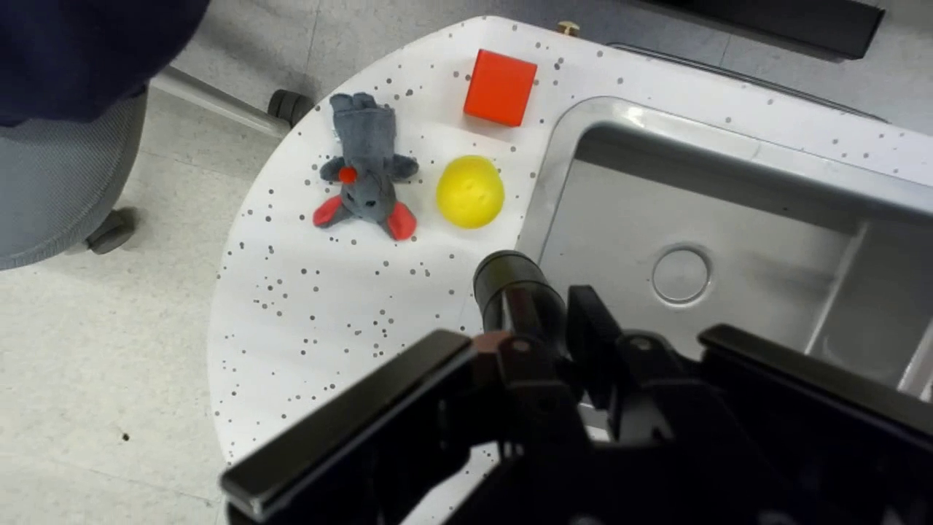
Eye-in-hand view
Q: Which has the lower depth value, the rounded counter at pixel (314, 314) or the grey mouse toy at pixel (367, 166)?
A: The grey mouse toy.
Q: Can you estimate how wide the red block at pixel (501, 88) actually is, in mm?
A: 28 millimetres.
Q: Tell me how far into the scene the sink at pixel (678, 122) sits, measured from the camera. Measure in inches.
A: 11.0 inches.
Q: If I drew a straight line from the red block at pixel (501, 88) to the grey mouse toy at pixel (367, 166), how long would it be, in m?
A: 0.073 metres.
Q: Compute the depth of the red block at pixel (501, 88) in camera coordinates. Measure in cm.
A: 25.2 centimetres.
